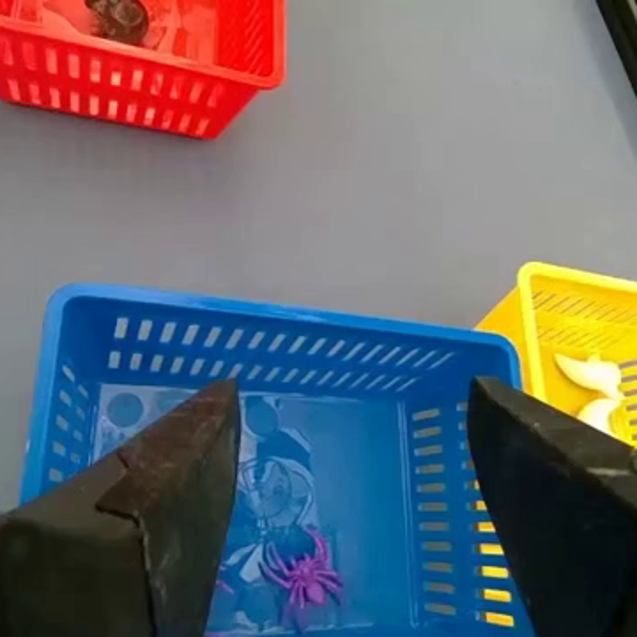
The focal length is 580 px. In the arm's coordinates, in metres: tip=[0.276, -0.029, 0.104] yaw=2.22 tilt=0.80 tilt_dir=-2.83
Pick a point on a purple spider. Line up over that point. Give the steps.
Purple spider: pixel (306, 577)
Spot straight below the gripper: (227, 477)
Offset right in the picture ≈ 0.029 m
Offset up in the picture ≈ -0.033 m
Picture right, in the arm's axes = (cos(yaw), sin(yaw)) = (cos(2.22), sin(2.22)) = (-0.605, 0.797)
Picture up, in the arm's axes = (-sin(yaw), cos(yaw)) = (-0.797, -0.605)
Move = offset right · picture right + offset up · picture up = 0.029 · (-0.605, 0.797) + (-0.033) · (-0.797, -0.605) = (0.009, 0.043) m
New position = tip + move = (0.276, -0.029) + (0.009, 0.043) = (0.285, 0.014) m
Distance to move = √(0.009² + 0.043²) = 0.044 m
Lined up before the move (within 0.02 m)? 0.044 ≥ 0.02, so no
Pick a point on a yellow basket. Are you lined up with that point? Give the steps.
Yellow basket: pixel (574, 312)
Spot straight below the gripper: (227, 477)
Offset right in the picture ≈ 0.142 m
Offset up in the picture ≈ 0.070 m
Picture right, in the arm's axes = (cos(yaw), sin(yaw)) = (cos(2.22), sin(2.22)) = (-0.605, 0.797)
Picture up, in the arm's axes = (-sin(yaw), cos(yaw)) = (-0.797, -0.605)
Move = offset right · picture right + offset up · picture up = 0.142 · (-0.605, 0.797) + 0.070 · (-0.797, -0.605) = (-0.142, 0.071) m
New position = tip + move = (0.276, -0.029) + (-0.142, 0.071) = (0.134, 0.042) m
Distance to move = √((-0.142)² + 0.071²) = 0.159 m
Lined up (within 0.02 m)? 0.159 ≥ 0.02, so no
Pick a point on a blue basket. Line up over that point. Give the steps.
Blue basket: pixel (354, 381)
Spot straight below the gripper: (227, 477)
Offset right in the picture ≈ 0.044 m
Offset up in the picture ≈ 0.035 m
Picture right, in the arm's axes = (cos(yaw), sin(yaw)) = (cos(2.22), sin(2.22)) = (-0.605, 0.797)
Picture up, in the arm's axes = (-sin(yaw), cos(yaw)) = (-0.797, -0.605)
Move = offset right · picture right + offset up · picture up = 0.044 · (-0.605, 0.797) + 0.035 · (-0.797, -0.605) = (-0.055, 0.014) m
New position = tip + move = (0.276, -0.029) + (-0.055, 0.014) = (0.221, -0.015) m
Distance to move = √((-0.055)² + 0.014²) = 0.057 m
Lined up before the move (within 0.02 m)? 0.057 ≥ 0.02, so no
